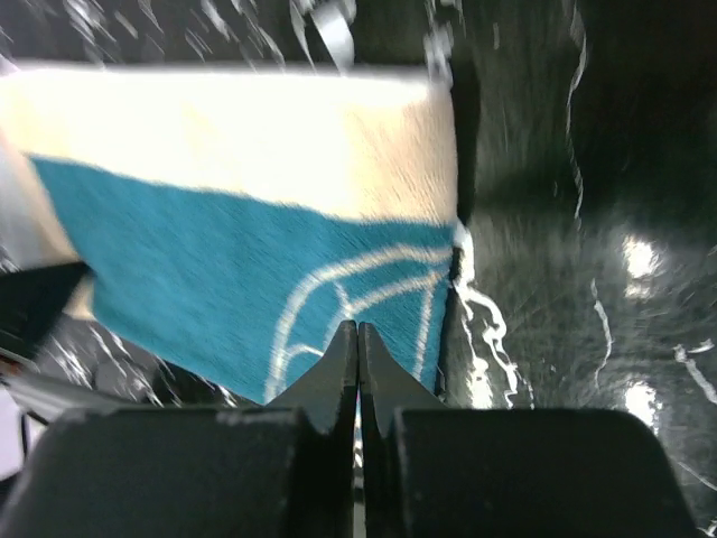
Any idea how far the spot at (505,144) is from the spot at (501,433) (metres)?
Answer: about 0.145 m
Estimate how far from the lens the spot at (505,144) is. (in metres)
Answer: about 0.159 m
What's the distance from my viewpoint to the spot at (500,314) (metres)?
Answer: about 0.193 m
